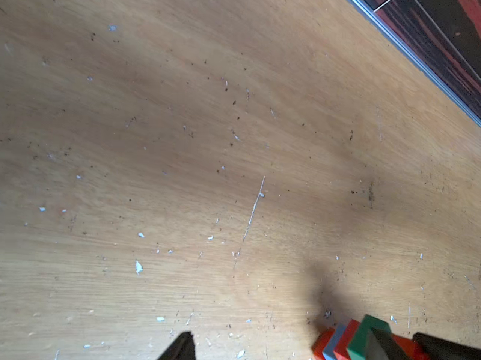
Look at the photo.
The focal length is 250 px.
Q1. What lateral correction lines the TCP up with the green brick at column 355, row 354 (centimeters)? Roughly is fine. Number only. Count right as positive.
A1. 6

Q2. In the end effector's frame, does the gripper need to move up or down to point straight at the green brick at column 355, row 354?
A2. down

